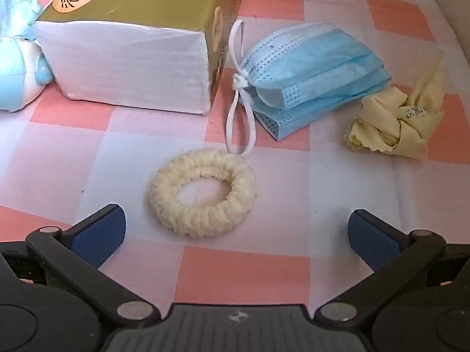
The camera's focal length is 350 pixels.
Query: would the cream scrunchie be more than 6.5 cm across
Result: No
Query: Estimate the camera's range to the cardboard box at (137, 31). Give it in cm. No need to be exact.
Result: In camera coordinates, the cardboard box at (137, 31) has a depth of 15 cm.
